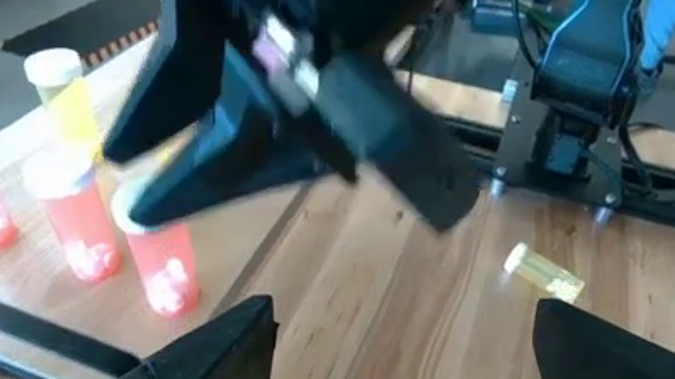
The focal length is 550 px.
gripper aperture needed for the cap at (58, 170)? Answer in cm. -> 2.9 centimetres
Can you tell how far the translucent pink-orange bottle at (170, 301) is from the camera? Answer in cm. -> 24.5 centimetres
